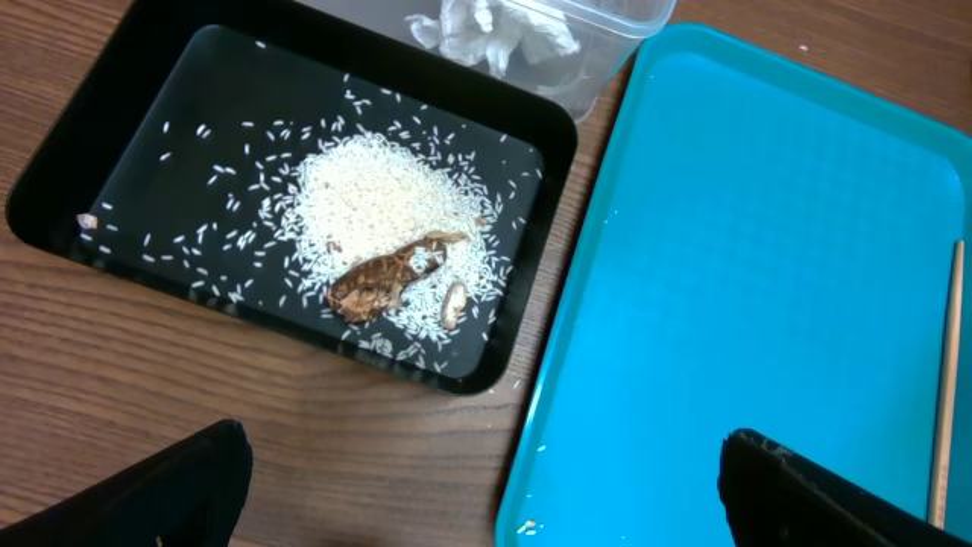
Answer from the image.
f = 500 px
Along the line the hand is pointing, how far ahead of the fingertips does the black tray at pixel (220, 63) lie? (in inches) 10.7 inches
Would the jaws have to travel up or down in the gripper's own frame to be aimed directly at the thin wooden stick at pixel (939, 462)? down
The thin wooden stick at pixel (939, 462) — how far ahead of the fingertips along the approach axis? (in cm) 16.9 centimeters
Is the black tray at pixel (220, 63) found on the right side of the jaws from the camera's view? no
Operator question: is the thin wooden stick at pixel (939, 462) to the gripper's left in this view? no
